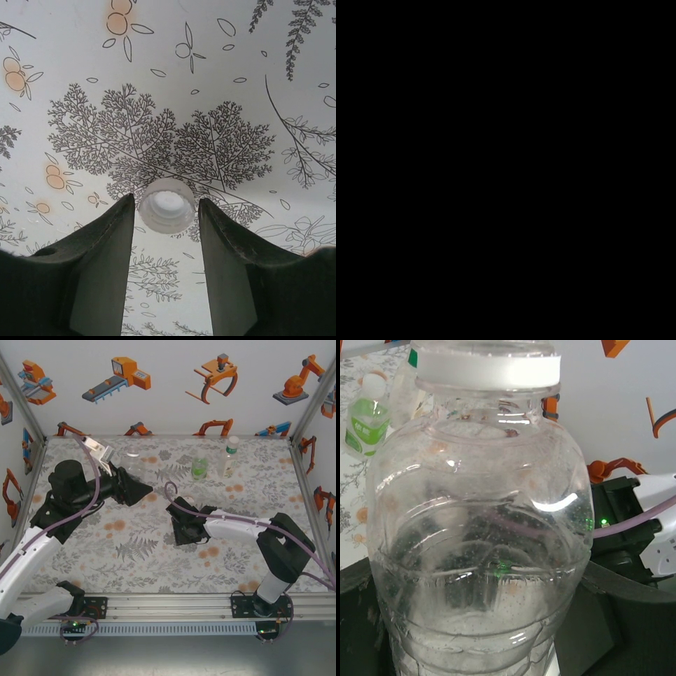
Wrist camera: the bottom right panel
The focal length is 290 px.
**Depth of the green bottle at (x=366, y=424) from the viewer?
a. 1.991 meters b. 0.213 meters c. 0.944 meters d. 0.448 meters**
d

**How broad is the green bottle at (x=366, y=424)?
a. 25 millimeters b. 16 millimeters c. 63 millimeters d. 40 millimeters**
c

